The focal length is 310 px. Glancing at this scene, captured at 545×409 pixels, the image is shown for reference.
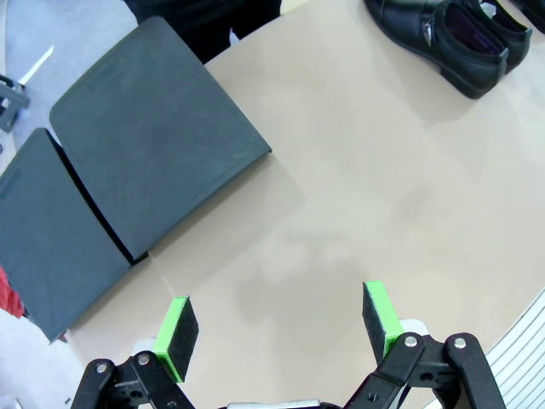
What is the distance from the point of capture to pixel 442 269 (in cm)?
35.4

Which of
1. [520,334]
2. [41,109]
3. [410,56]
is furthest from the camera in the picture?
[41,109]

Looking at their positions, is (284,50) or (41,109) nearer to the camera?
(284,50)

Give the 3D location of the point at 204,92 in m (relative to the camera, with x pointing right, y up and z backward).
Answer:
(-0.084, 0.138, -0.343)

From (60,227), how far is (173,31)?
29.7cm

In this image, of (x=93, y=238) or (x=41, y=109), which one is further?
(x=41, y=109)

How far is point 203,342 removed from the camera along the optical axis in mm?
381

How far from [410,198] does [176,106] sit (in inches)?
12.33

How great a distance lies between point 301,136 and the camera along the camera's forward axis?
408mm

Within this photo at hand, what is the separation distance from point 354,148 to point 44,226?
44.1 centimetres

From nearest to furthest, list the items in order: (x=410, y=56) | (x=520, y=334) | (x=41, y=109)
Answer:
(x=520, y=334)
(x=410, y=56)
(x=41, y=109)

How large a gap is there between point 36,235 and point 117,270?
5.91 inches

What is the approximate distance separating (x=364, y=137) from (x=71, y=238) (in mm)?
413

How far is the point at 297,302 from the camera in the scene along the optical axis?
37.4 cm

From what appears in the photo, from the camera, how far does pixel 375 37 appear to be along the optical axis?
0.418m

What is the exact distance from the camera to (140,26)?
0.335 meters

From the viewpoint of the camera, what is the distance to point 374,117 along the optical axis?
39.8 cm

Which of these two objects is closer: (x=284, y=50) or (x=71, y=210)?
(x=71, y=210)

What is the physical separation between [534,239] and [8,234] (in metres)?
0.789

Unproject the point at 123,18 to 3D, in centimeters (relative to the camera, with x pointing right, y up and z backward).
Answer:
(-99.6, 124.8, -157.8)

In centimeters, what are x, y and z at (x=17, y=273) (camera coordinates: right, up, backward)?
(-39.4, -9.8, -34.7)

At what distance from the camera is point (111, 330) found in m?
0.402

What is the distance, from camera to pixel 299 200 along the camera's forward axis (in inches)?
15.52
